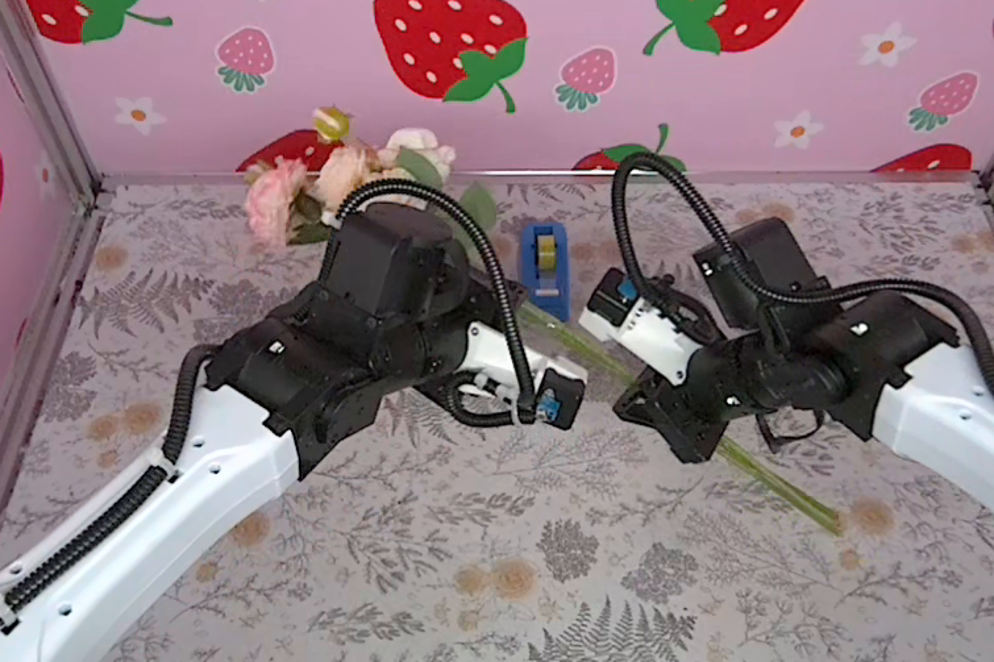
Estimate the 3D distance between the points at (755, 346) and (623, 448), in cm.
35.3
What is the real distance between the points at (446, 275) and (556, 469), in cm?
36.5
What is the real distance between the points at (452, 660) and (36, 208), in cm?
75.4
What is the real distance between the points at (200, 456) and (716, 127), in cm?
87.8
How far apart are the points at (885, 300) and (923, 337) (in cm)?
3.8
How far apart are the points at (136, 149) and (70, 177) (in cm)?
9.8
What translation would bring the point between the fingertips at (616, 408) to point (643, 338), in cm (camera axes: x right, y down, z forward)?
0.9, -6.4, -8.5
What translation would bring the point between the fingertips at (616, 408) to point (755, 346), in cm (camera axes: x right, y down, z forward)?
7.7, -6.3, -14.2
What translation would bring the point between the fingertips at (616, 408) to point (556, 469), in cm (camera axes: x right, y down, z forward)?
-3.9, 8.6, 17.1
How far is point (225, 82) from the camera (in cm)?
115.2
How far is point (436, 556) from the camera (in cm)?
91.5
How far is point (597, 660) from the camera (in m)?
0.856
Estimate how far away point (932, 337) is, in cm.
56.4
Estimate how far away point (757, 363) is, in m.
0.654
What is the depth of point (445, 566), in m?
0.912
